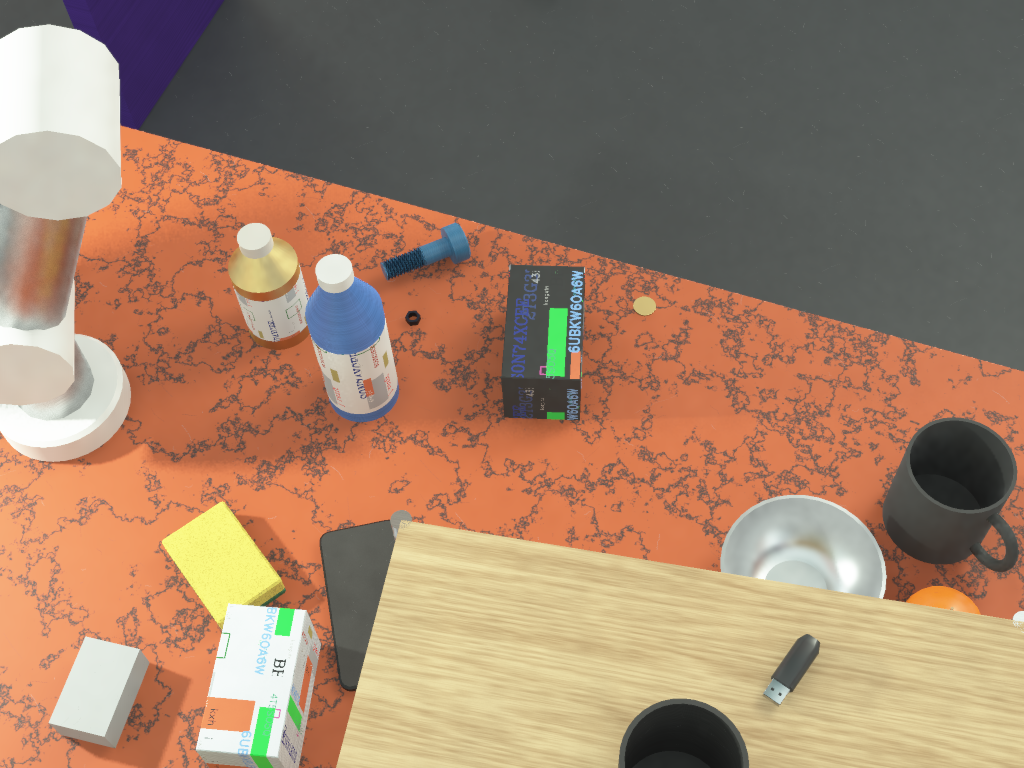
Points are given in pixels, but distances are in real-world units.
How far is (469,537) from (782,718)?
8.96 inches

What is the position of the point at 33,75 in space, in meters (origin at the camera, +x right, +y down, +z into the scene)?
(-0.328, -0.211, 0.943)

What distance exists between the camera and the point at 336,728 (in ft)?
3.66

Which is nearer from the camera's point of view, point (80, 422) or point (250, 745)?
point (250, 745)

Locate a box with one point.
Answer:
(260, 689)

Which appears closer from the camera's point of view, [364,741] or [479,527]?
[364,741]

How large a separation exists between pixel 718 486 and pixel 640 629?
1.223 ft

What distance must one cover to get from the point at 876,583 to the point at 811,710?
1.034ft

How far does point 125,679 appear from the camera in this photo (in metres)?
1.11

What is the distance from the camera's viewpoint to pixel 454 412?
1267 millimetres

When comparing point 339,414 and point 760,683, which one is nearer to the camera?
point 760,683

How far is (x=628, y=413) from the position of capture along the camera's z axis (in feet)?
4.13

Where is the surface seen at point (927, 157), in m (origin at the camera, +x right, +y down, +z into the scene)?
(0.670, -0.365, 2.220)

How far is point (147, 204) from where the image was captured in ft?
4.62

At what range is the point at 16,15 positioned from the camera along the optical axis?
2.47 meters

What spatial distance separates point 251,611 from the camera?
1.09 m

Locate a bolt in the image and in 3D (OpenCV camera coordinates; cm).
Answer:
(430, 253), at (-7.9, -12.6, 132.9)

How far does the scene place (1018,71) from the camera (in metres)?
2.31

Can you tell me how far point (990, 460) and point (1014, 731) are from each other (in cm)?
36.8
